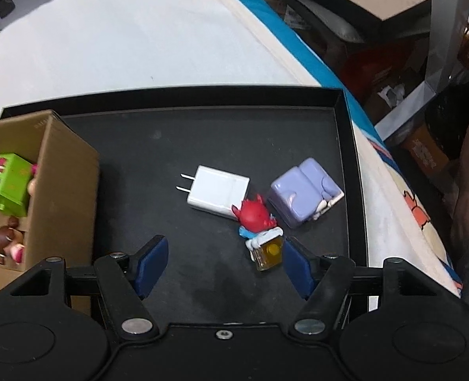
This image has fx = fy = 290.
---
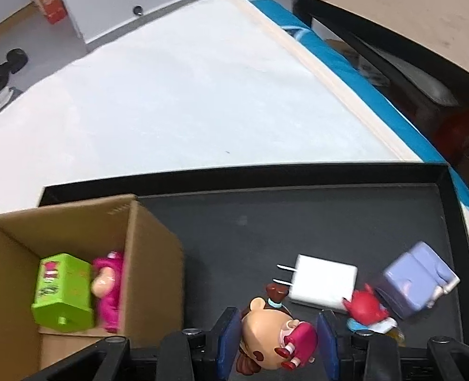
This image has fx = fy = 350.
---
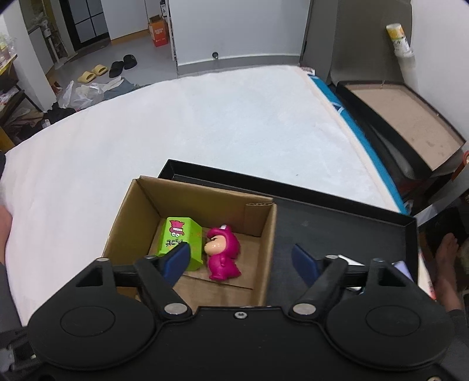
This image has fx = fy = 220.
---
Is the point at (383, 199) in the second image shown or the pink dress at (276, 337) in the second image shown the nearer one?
Should be the pink dress at (276, 337) in the second image shown.
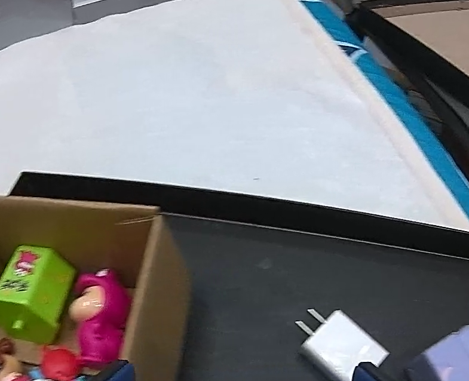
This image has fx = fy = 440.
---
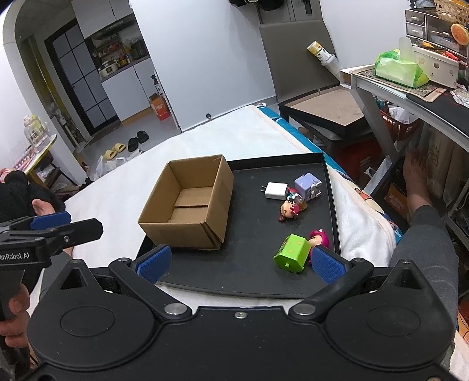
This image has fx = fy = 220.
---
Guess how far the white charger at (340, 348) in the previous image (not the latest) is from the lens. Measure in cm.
It's 26.2 cm away.
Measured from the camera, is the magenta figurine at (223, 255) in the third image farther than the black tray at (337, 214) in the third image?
no
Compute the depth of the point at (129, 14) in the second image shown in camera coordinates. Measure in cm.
About 134.0 cm from the camera.
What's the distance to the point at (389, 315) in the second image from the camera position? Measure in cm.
That's 22.5 cm.
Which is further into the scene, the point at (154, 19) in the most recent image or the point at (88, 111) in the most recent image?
The point at (88, 111) in the most recent image, it's more distant.
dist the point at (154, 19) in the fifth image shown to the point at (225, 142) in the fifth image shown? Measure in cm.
Around 126.4 cm.
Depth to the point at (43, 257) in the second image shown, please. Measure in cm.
28.9 cm.
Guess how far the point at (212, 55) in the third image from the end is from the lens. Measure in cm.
About 123.3 cm.
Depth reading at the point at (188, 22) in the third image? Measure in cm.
Roughly 98.7 cm from the viewpoint.
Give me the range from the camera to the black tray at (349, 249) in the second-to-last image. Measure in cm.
Depth: 32.6 cm.
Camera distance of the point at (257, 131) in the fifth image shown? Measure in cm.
Around 70.5 cm.
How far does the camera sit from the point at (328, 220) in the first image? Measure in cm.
I'd estimate 25.4 cm.
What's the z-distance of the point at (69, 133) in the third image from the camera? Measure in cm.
40.5 cm from the camera.
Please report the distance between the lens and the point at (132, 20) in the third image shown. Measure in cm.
Roughly 154.2 cm from the viewpoint.
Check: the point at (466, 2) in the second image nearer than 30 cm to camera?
no
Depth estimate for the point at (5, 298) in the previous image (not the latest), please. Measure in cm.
The depth is 24.4 cm.
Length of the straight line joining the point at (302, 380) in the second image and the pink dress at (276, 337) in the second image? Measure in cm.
About 14.3 cm, straight-line.
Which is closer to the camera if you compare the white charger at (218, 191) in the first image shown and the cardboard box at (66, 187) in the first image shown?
Closer: the cardboard box
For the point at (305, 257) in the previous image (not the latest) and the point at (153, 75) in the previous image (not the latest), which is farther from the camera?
The point at (153, 75) in the previous image (not the latest).
